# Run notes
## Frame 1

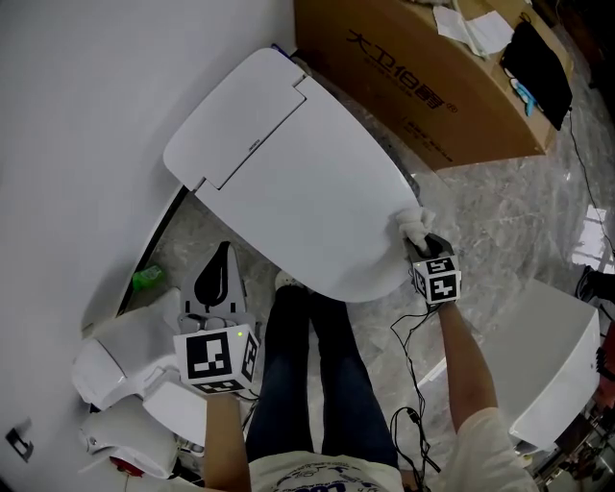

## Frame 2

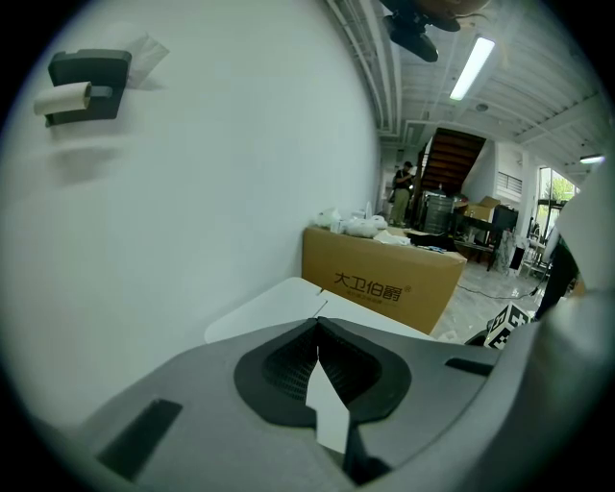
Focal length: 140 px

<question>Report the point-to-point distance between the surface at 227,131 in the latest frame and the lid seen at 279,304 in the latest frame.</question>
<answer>Approximately 54.6 cm.</answer>
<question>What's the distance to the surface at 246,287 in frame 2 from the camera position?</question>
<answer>Approximately 52.3 cm.</answer>
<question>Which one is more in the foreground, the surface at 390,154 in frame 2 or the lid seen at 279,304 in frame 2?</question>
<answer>The lid seen at 279,304 in frame 2.</answer>
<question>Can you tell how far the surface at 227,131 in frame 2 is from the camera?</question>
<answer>Approximately 31.7 cm.</answer>
